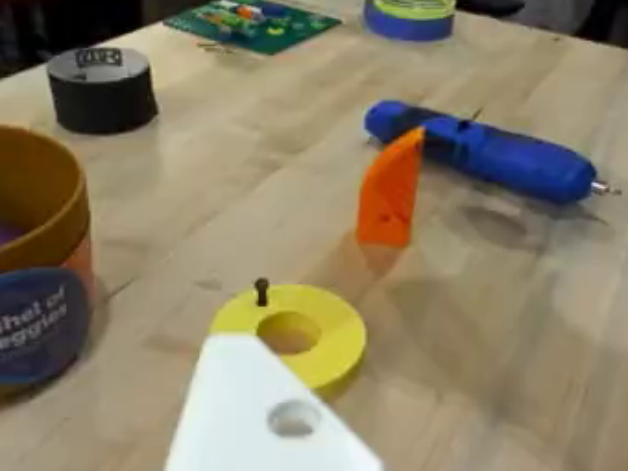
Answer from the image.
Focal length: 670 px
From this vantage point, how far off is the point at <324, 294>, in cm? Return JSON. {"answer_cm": 42.0}
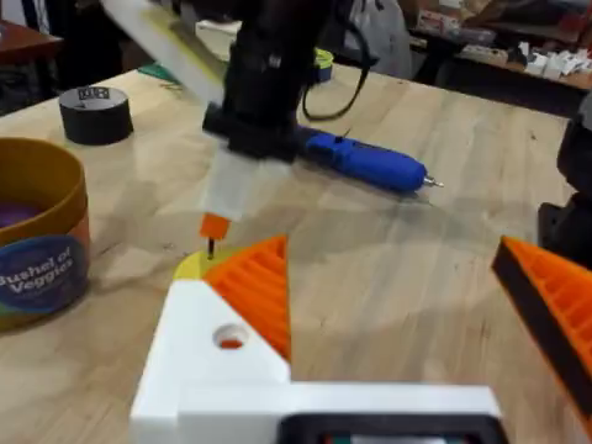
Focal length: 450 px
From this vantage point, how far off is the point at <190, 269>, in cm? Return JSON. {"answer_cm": 38.9}
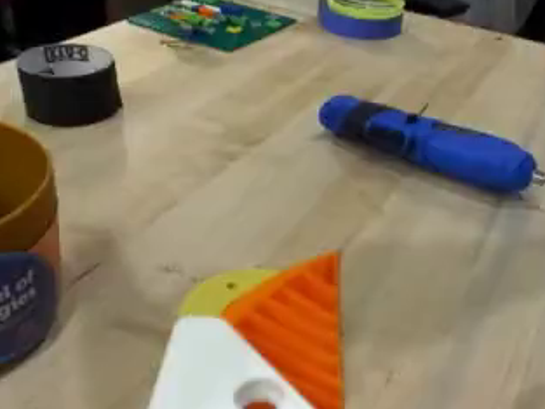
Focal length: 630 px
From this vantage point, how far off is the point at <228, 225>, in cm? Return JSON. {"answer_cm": 49.3}
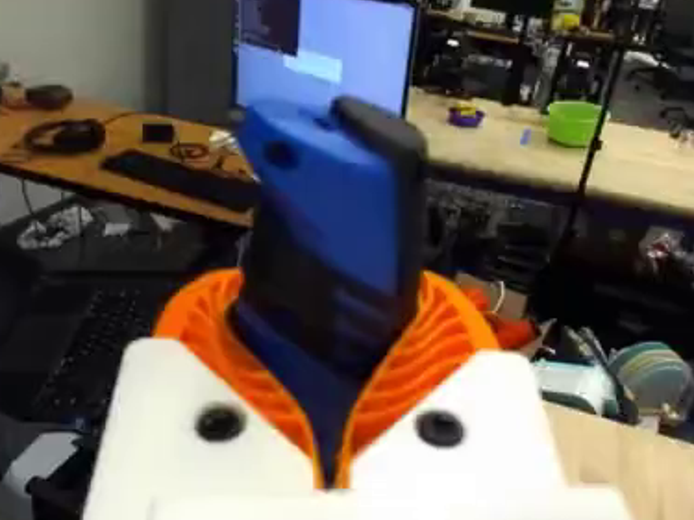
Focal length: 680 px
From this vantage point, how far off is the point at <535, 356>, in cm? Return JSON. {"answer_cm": 121.1}
